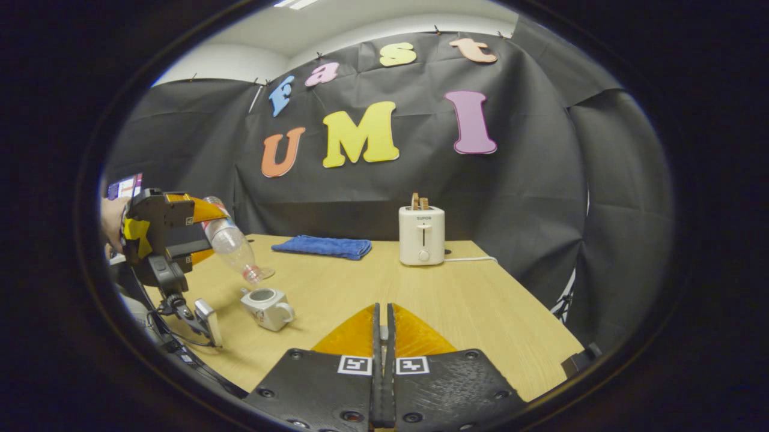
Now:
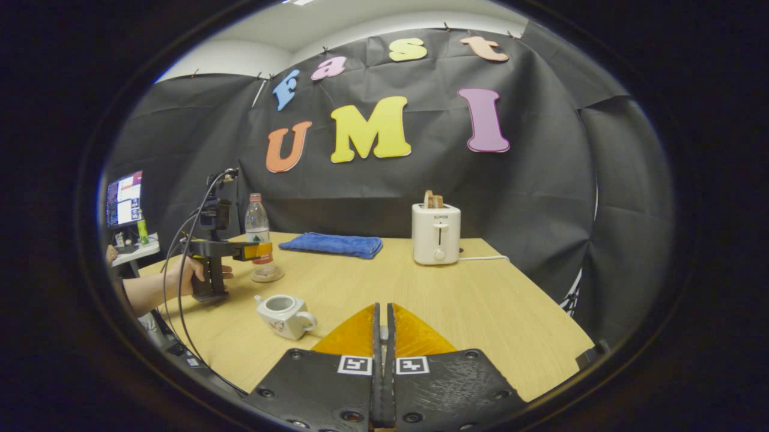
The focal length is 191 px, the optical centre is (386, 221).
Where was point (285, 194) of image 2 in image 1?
[279, 199]
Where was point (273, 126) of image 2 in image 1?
[269, 132]
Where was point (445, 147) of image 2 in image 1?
[432, 150]
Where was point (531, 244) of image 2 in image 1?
[521, 245]
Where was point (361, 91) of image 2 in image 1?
[352, 97]
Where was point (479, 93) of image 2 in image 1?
[465, 96]
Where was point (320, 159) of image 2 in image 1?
[313, 164]
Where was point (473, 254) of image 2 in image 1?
[460, 255]
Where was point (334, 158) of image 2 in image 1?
[326, 163]
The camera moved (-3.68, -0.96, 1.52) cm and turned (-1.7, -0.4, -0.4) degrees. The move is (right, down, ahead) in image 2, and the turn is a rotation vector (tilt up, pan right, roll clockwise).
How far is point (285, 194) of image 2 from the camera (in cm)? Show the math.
Match in image 1: (279, 199)
Lens distortion: too large to triangulate
Depth ≈ 85.3 cm
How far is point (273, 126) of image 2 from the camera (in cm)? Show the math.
Match in image 1: (269, 132)
Lens distortion: too large to triangulate
Depth ≈ 86.7 cm
